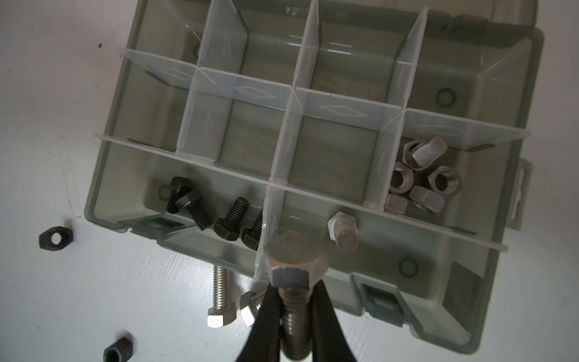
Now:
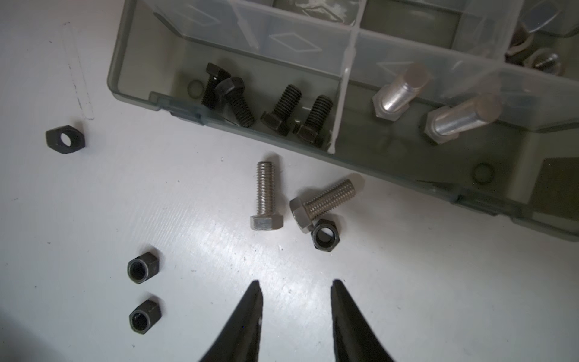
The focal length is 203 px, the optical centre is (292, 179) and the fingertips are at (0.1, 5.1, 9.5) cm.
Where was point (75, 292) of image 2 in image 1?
out of view
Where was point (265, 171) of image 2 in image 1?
[219, 270]
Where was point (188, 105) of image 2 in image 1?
[147, 230]
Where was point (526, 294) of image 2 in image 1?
out of view
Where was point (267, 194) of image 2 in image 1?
[222, 290]
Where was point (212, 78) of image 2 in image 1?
[175, 191]
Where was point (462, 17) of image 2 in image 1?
[378, 137]
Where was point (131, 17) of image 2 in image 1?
[105, 157]
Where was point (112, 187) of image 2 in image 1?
[94, 277]
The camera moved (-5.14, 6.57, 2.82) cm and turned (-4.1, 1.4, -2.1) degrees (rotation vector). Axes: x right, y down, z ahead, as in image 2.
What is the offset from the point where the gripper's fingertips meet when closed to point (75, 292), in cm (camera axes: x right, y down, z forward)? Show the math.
In image 1: out of view, so can't triangulate
Estimated depth ≈ 18.8 cm
Right of the camera ≈ -20.2 cm
Down from the camera ≈ 9.8 cm
From the fingertips = (right, down, depth) - fingertips = (-20.2, 9.8, 18.8) - (0.1, 5.1, 9.5) = (-20.3, 4.7, 9.3) cm
Would closing now pinch that exact spot? no
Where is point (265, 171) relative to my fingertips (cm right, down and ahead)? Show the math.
In image 1: (219, 270)
Lens distortion: small, but non-square pixels can throw off triangulation
Estimated depth ≈ 15.7 cm
Right of the camera = (x - centre x) · depth / focal length = (265 - 292) · 15.7 / 203 = -2.1 cm
Down from the camera = (y - centre y) · depth / focal length = (171 - 179) · 15.7 / 203 = -0.6 cm
From the fingertips = (right, down, depth) - fingertips = (-2.1, -0.6, 15.7) - (0.1, 5.1, 9.5) = (-2.2, -5.7, 6.2) cm
Would closing now pinch that exact spot? no
